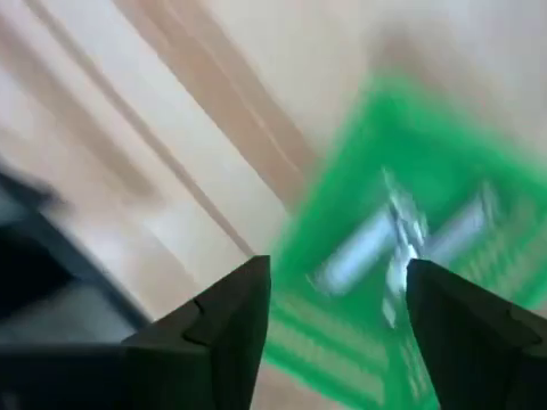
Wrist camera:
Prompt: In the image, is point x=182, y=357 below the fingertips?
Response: Yes.

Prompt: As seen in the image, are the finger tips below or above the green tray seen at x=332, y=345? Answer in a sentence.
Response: The finger tips appear above the green tray seen at x=332, y=345 in the image.

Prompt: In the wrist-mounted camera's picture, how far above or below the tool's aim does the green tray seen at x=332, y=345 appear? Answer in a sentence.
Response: Moving 11.7 cm down aligns it.

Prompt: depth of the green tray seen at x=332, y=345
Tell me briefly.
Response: Maybe 24.6 cm.

